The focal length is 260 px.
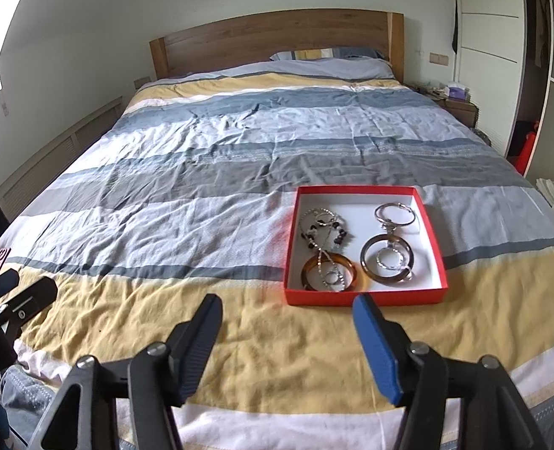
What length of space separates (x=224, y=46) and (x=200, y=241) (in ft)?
5.648

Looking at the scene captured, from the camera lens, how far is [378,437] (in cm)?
17.3

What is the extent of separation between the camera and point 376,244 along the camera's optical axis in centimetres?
37.0

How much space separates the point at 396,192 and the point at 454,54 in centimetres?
196.2

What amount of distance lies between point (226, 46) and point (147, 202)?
1569 millimetres

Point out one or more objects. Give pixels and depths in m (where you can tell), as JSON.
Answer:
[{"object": "beaded chain", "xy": [326, 230]}, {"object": "brown bangle", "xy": [366, 257]}, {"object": "amber bangle", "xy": [311, 270]}, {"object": "shallow red box", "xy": [404, 295], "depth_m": 0.274}, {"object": "silver hoop", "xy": [394, 214]}]

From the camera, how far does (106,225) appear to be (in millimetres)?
488

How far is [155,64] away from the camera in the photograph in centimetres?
158.6

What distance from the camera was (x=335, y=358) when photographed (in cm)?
25.5

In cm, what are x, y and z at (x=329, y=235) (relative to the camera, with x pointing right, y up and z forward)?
(8.0, -1.7, 39.5)

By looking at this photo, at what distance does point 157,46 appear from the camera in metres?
1.483

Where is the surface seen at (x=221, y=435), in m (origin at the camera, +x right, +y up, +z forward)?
(-0.059, -0.212, 0.194)

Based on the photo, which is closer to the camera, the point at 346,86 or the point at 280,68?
the point at 346,86

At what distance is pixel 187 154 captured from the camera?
0.692 meters

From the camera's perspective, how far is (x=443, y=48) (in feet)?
4.369

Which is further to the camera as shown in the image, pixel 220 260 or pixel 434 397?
pixel 220 260

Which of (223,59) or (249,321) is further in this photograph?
(223,59)

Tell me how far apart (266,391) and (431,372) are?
0.228 m
